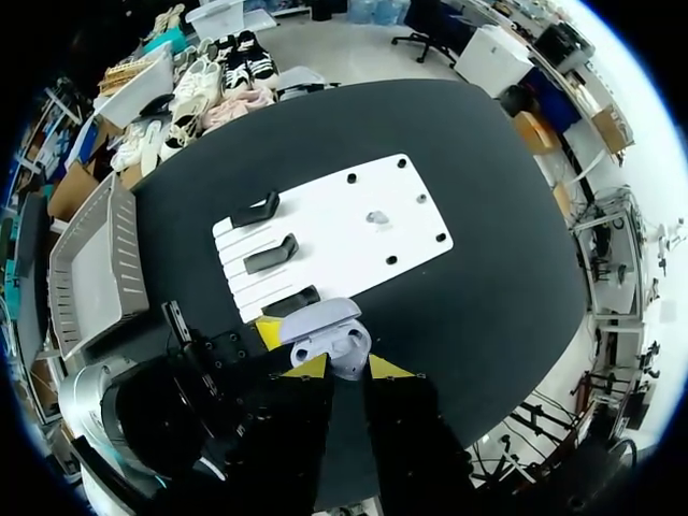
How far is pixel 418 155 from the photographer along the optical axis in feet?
1.036

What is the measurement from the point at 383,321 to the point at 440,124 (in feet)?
1.185

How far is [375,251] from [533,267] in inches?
12.49

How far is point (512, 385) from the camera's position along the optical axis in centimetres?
29.6

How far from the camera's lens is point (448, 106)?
34.2 cm

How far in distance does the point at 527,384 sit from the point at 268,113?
2.274ft

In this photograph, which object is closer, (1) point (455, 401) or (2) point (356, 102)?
(1) point (455, 401)

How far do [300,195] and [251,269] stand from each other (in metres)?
0.115

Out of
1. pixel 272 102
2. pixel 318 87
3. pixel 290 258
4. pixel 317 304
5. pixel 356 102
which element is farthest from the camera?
pixel 318 87

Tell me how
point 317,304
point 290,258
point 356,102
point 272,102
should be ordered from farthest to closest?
point 272,102 → point 356,102 → point 290,258 → point 317,304

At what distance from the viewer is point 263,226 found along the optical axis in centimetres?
27.2

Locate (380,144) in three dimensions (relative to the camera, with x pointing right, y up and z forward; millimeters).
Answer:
(48, 194, 311)

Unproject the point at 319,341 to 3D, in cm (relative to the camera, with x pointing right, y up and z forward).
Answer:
(-1.6, -3.9, 11.8)

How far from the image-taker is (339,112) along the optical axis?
31.2 cm

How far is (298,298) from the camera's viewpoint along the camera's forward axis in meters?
0.246

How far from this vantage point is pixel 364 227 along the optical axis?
0.285m

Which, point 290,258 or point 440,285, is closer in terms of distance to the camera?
point 290,258

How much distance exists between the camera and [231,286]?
0.260m

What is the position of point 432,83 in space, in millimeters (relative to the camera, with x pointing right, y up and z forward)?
(185, 413, 349)

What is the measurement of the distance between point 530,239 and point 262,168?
0.480 metres

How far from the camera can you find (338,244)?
10.97 inches

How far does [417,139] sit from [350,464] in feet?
1.755

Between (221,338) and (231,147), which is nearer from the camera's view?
(221,338)
